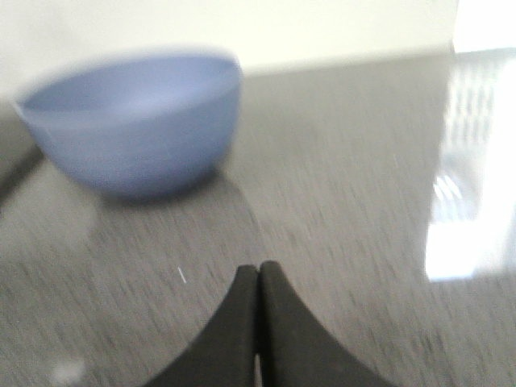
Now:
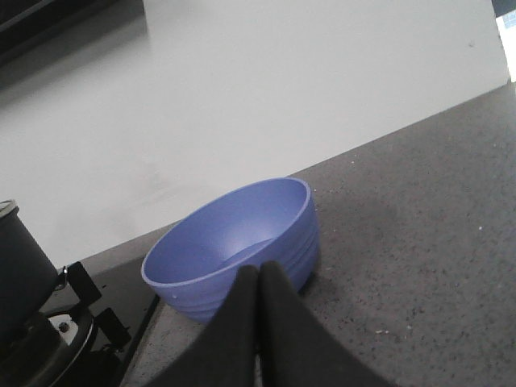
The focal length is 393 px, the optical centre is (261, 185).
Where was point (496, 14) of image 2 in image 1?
out of view
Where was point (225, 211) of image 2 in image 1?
[133, 77]
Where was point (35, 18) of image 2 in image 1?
out of view
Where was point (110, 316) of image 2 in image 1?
out of view
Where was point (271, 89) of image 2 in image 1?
out of view
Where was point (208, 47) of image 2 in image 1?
out of view
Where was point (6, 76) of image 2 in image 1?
out of view
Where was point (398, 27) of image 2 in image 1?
out of view
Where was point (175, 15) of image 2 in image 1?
out of view
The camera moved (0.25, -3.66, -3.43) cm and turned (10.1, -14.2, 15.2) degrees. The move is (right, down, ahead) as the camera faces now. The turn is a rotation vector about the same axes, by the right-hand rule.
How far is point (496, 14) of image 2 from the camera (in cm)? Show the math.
In image 1: out of view, so can't triangulate
Estimated depth ~ 49.5 cm
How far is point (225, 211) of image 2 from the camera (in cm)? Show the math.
In image 1: (133, 77)
Lens distortion: small
With the camera's turn undone = (133, 77) rotated by (-10.1, 14.2, -15.2) degrees = (223, 174)
Shift in y = 174 - 211 = -37 px
Pixels from centre = 174 - 185 = -11 px
Depth = (focal length * move down - pixels from centre * move ahead) / shift = (393 * (-3.66) - (-11) * (-3.43)) / (-37) = (-1438.38 - 37.73) / (-37) = -1476.11 / (-37) = 39.9 cm
